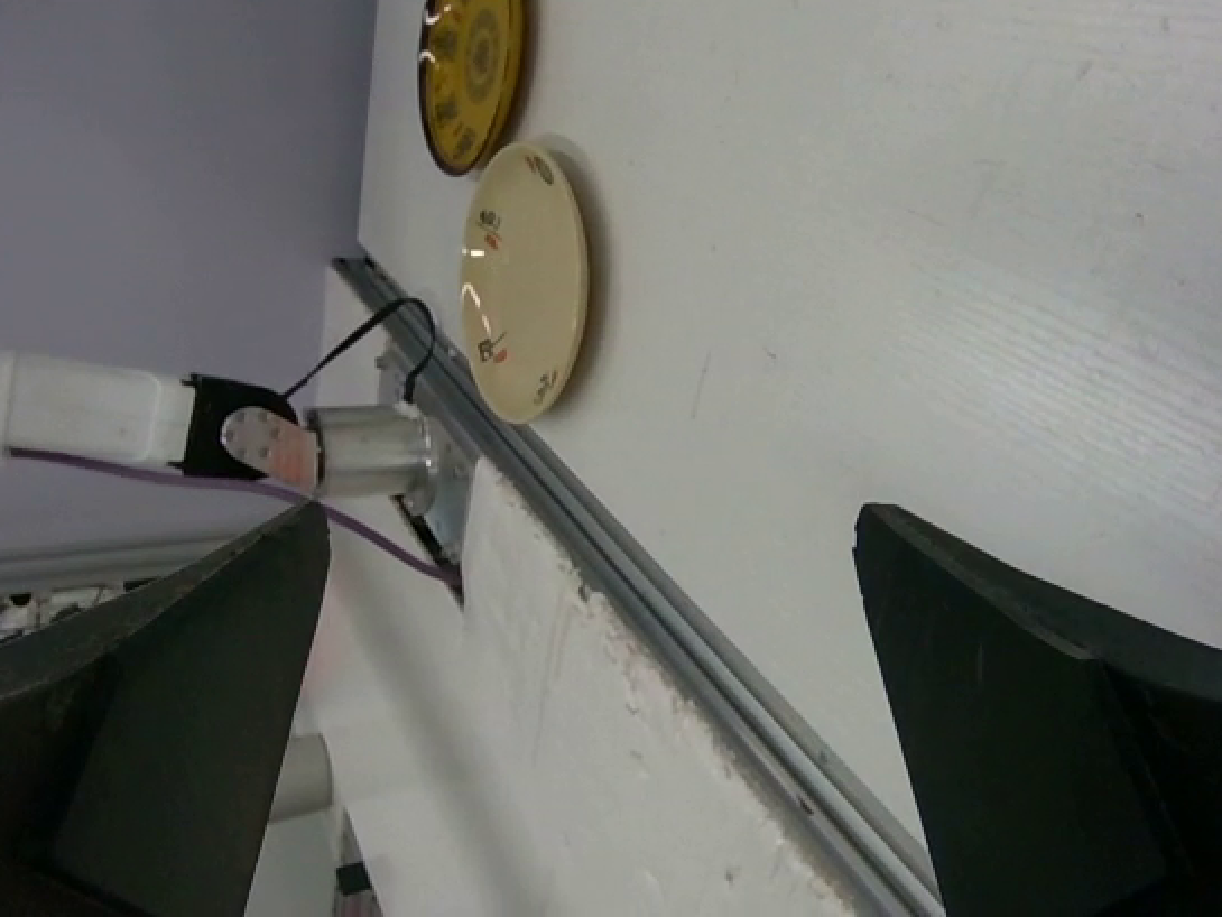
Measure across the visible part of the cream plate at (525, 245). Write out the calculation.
True span ≈ 14.8 cm
Opposite edges: (517, 422), (531, 145)
Span in pixels = √((531 − 517)² + (422 − 145)²) = 277 px
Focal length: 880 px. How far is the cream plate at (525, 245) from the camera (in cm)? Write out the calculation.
Depth = focal length × true span / span in pixels = 880 × 14.8 / 277 = 47.0 cm
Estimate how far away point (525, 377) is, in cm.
49.1
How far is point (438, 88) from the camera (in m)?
0.58
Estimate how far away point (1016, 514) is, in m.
0.24
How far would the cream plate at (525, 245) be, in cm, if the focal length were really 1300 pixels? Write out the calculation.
Depth = focal length × true span / span in pixels = 1300 × 14.8 / 277 = 69.5 cm
